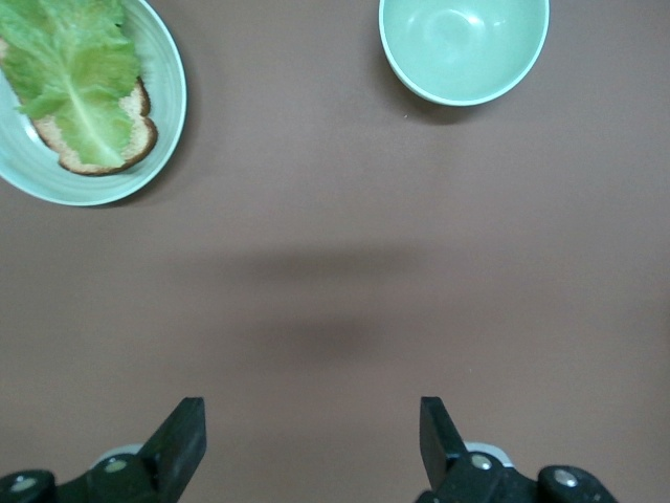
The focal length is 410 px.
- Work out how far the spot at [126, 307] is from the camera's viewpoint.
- That's 40.5 cm.
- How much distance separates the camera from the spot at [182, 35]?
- Its depth is about 36.5 cm.
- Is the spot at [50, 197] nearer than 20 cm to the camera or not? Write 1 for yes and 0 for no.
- 0
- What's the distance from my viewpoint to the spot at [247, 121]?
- That's 37.7 cm.
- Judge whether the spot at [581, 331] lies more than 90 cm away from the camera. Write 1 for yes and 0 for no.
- 0
